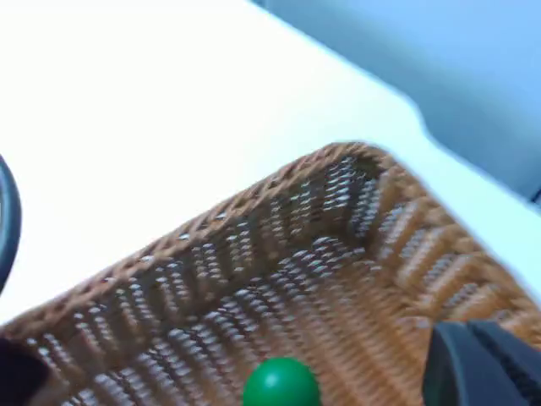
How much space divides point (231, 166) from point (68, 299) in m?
0.205

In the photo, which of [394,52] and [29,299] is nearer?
[29,299]

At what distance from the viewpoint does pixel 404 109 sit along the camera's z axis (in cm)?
49.8

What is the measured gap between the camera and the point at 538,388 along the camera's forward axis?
0.092 m

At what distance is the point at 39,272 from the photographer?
39.9 centimetres

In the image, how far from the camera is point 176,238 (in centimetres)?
32.1

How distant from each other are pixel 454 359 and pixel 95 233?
0.363m

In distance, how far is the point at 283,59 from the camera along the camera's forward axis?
52.2cm

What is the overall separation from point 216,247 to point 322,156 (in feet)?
0.317

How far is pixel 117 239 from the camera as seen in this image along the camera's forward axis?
0.416 metres

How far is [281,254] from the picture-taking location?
39.7cm

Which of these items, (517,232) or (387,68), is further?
(387,68)

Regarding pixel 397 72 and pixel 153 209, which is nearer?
pixel 153 209

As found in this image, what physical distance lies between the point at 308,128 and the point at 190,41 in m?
0.157

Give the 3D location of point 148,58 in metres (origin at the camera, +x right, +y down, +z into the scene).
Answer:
(-0.120, -0.158, 0.514)

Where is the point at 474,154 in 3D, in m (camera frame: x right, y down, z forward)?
(0.209, -0.065, 0.530)

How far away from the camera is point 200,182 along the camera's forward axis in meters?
0.447
